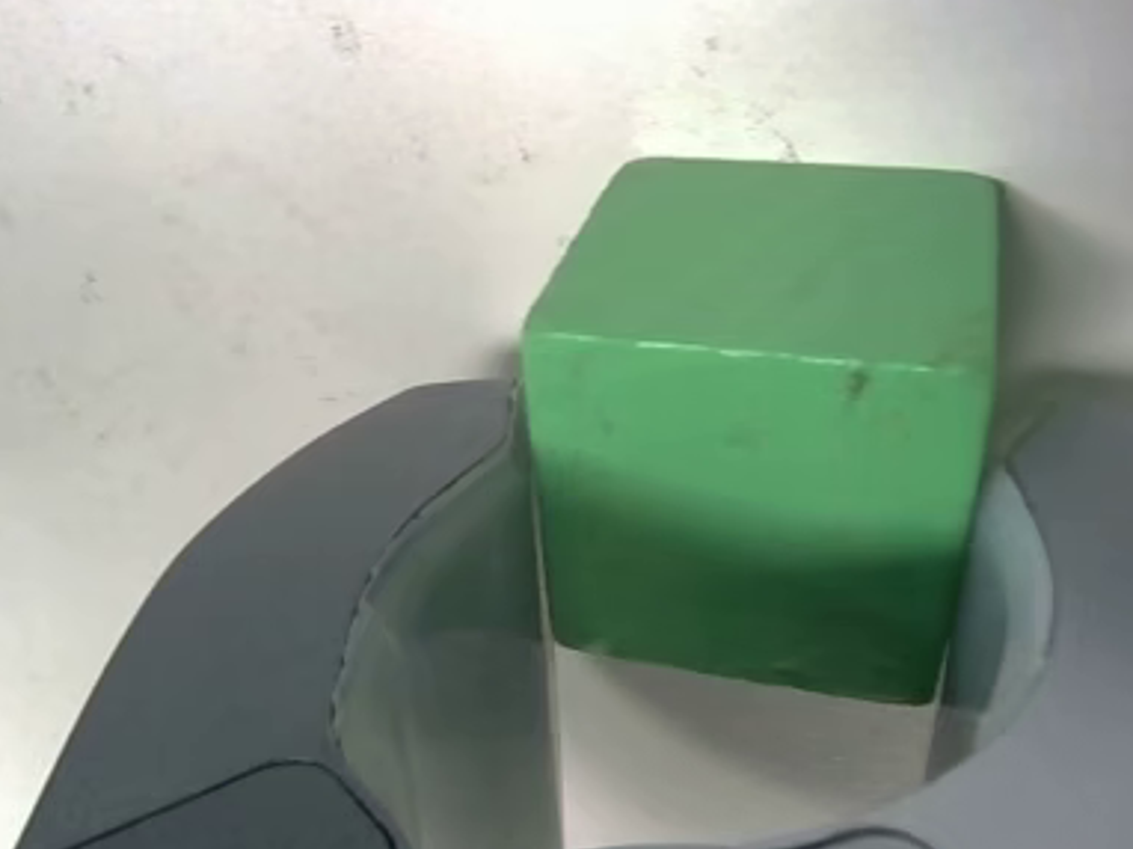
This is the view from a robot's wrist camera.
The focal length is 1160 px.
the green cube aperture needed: 1.6 inches.
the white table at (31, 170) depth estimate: 6.2 inches.
